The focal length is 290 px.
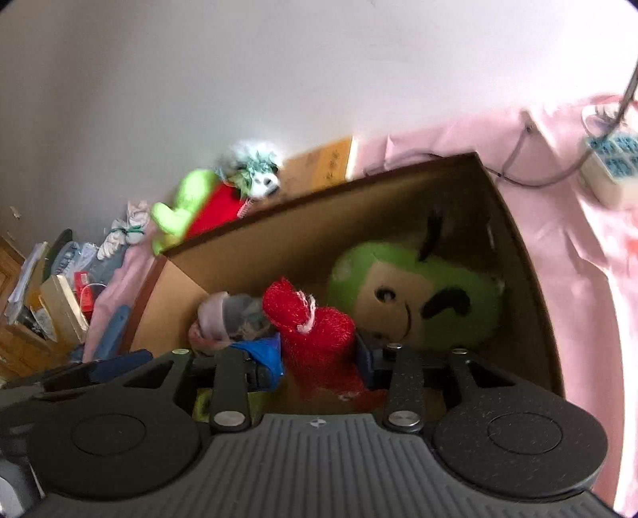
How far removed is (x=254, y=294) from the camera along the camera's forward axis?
1.119ft

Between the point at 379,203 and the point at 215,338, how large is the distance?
0.661ft

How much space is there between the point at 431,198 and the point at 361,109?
0.920 ft

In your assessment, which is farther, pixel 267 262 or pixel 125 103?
pixel 125 103

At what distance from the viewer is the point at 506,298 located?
17.0 cm

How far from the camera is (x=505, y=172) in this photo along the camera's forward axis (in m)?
0.29

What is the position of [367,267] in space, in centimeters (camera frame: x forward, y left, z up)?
(20.4, -3.4, -0.5)

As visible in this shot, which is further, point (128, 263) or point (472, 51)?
point (128, 263)

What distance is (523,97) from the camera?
1.065 ft

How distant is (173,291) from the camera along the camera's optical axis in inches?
12.06

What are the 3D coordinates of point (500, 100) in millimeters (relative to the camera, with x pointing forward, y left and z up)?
(343, -277, 243)

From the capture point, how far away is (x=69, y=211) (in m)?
0.79

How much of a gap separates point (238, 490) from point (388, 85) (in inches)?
18.41

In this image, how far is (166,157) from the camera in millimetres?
559

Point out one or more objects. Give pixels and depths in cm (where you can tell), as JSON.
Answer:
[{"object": "green plush", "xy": [419, 303]}, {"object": "box", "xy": [518, 259], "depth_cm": 12.2}, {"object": "red fuzzy sock", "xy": [315, 331], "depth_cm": 12.6}]

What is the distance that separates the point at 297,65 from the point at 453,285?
0.39m

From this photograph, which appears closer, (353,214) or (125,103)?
(353,214)

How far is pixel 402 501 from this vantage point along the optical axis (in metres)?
0.03
